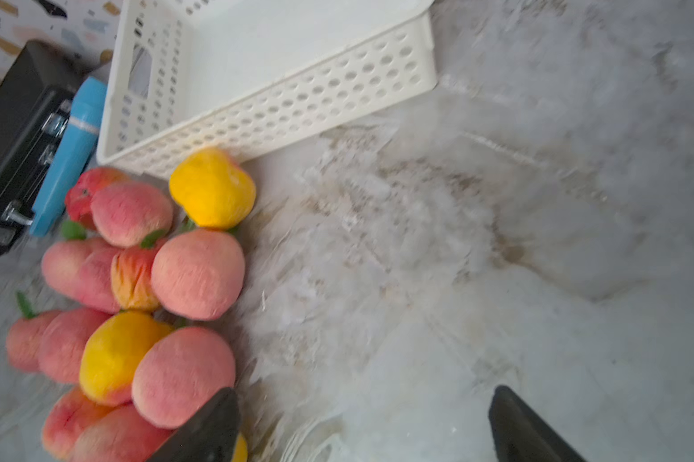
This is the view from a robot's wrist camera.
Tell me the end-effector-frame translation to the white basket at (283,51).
Left 9.6 cm / up 10.7 cm / forward 32.9 cm
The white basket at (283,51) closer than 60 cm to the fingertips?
Yes
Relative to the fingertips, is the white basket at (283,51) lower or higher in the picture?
Higher
